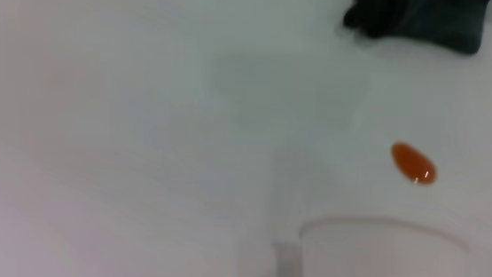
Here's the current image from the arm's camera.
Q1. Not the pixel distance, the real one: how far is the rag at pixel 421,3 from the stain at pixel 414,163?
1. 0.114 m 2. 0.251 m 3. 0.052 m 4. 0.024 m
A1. 1. 0.114 m

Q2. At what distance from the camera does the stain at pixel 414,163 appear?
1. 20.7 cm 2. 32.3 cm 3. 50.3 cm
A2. 2. 32.3 cm

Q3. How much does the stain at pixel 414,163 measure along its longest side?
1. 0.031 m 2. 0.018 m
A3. 1. 0.031 m

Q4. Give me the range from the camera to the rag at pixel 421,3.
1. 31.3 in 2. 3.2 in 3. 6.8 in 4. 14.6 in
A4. 4. 14.6 in

